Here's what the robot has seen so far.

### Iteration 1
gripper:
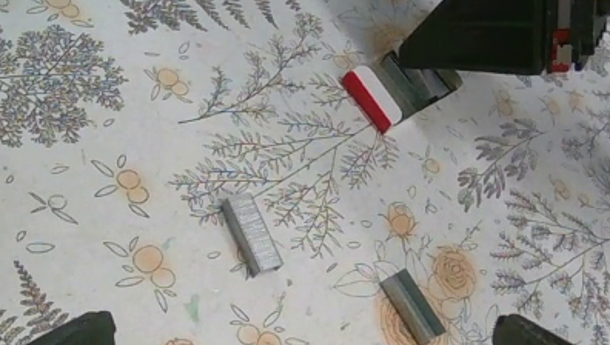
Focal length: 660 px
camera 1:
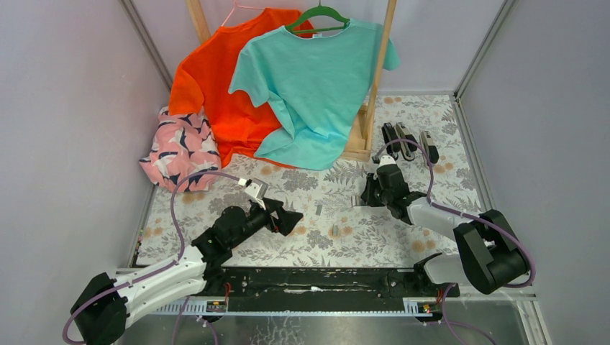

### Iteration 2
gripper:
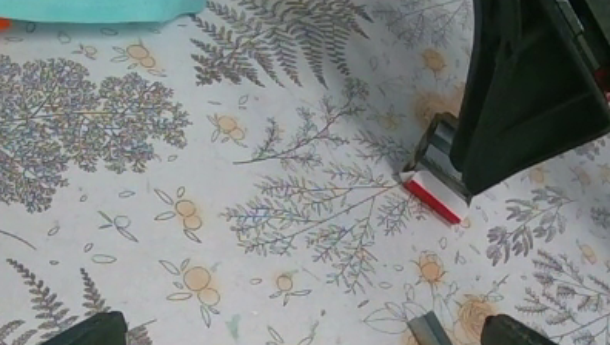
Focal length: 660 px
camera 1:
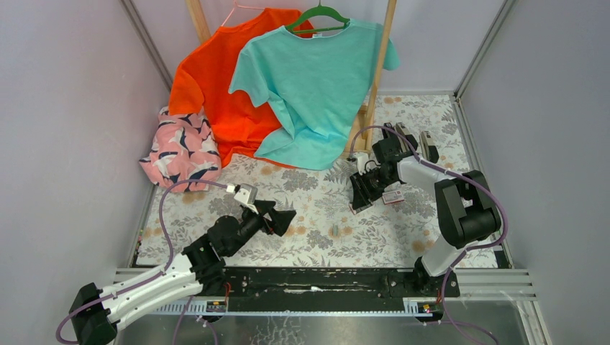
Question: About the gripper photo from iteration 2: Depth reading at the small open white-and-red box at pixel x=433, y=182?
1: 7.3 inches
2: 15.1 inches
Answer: 2

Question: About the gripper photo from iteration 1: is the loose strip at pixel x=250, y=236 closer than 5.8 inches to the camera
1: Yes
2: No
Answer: 2

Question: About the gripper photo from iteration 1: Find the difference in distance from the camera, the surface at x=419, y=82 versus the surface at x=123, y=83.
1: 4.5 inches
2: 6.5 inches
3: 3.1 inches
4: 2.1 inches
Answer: 3

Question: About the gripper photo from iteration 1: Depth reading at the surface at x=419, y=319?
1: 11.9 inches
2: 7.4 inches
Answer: 1

